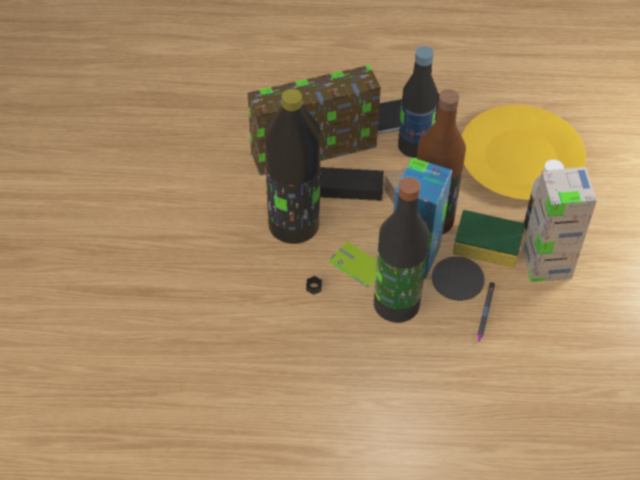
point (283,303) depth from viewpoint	1.87 meters.
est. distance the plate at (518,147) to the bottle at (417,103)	0.24 meters.
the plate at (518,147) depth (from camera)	2.07 meters.
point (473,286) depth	1.89 meters.
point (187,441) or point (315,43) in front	Point (187,441).
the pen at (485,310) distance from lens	1.86 meters.
